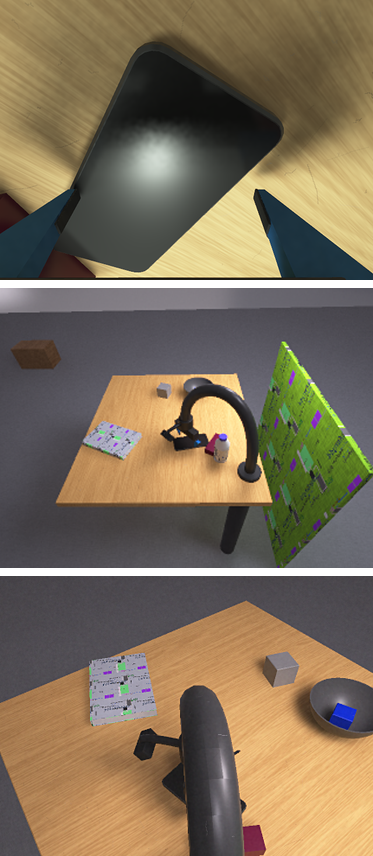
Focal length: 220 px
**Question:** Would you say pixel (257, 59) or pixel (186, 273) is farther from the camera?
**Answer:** Pixel (186, 273)

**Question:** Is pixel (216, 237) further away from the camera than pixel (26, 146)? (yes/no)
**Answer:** Yes

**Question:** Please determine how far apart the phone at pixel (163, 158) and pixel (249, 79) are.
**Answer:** 5.3 cm

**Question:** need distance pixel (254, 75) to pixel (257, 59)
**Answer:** 0.7 cm

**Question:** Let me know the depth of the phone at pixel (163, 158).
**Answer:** 10.6 cm

